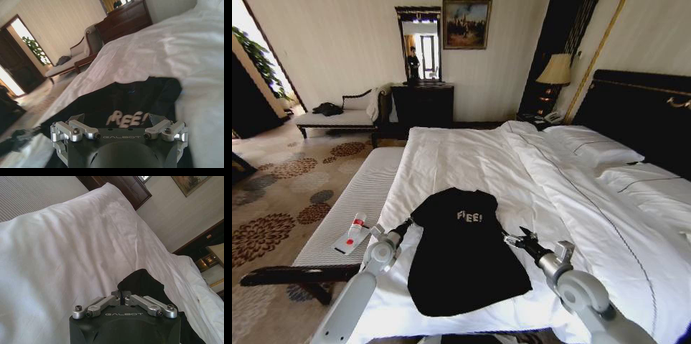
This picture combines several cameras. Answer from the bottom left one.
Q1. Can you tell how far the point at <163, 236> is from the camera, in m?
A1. ~3.502 m

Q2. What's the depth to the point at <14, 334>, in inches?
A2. ~5.3 in

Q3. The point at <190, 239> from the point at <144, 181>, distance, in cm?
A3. ~179.6 cm

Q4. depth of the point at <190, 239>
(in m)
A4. ~3.446 m

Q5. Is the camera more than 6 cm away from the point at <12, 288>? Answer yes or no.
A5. Yes

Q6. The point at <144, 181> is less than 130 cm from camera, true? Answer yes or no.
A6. No

